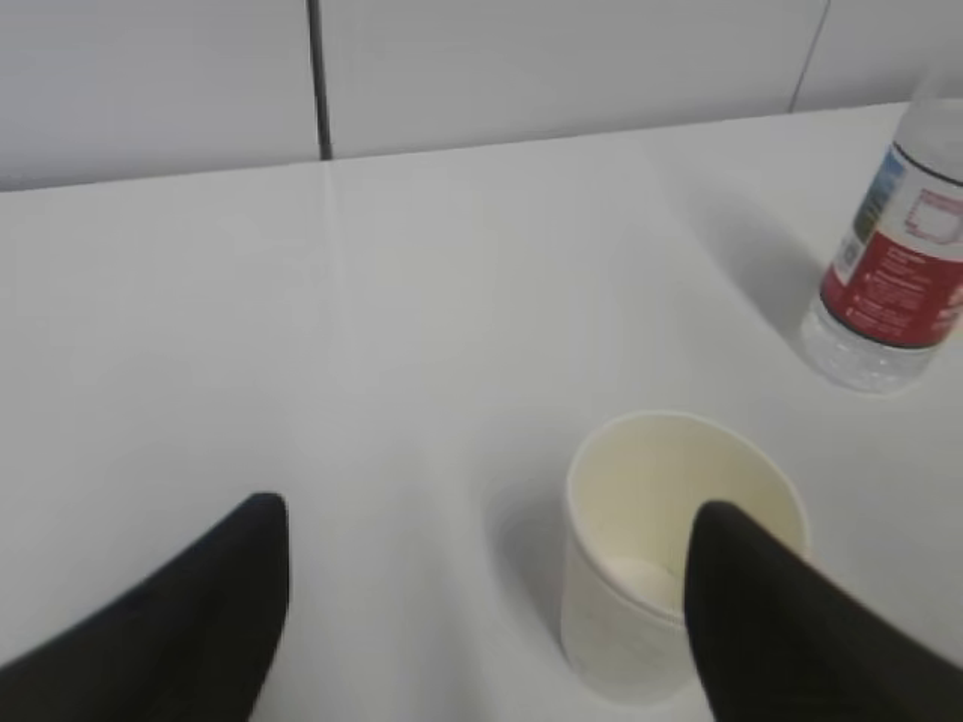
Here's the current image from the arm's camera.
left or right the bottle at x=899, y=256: right
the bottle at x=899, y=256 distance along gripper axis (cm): 20.7
